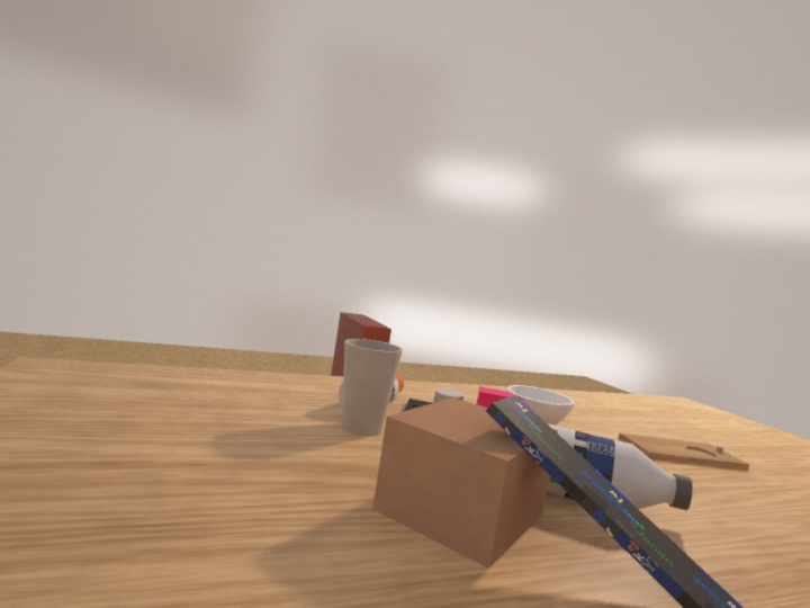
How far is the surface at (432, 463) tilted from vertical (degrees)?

0°

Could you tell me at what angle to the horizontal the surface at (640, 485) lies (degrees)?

81°

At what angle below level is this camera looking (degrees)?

4°

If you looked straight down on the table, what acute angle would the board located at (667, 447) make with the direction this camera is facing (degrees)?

84°

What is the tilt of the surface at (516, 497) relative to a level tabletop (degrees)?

90°

